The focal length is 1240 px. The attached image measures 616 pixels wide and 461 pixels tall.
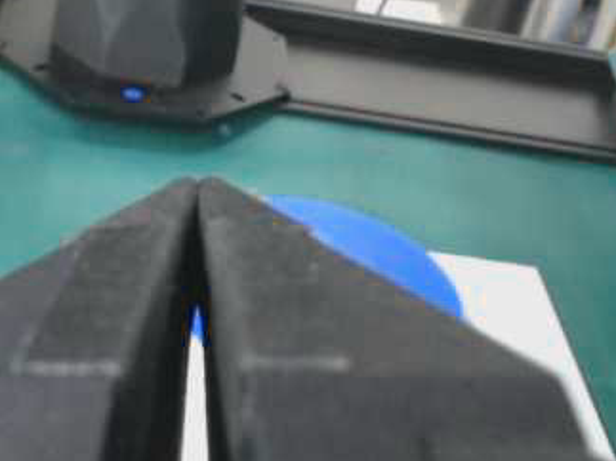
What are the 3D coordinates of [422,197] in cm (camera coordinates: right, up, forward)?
(6.8, 2.0, 74.7)

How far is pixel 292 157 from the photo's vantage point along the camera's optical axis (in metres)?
0.75

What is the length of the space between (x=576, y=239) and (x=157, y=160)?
0.822 ft

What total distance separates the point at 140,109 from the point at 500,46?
1.068 ft

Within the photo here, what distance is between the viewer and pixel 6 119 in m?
0.71

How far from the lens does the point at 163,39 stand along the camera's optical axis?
0.71 metres

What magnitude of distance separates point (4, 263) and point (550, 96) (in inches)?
18.09

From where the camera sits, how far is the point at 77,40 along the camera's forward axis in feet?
2.38

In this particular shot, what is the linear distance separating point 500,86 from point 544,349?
31.3cm

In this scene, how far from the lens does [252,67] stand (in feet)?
2.62

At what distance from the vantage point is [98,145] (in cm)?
71.3

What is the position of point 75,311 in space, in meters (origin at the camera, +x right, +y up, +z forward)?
(-0.018, -0.006, 0.097)

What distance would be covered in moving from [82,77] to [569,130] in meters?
0.34

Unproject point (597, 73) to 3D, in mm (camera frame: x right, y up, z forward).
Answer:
(217, 119, 949)

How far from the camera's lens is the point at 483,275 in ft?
2.25

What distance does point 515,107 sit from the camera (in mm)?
879

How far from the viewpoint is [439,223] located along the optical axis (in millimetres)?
726

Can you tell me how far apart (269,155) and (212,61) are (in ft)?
0.22
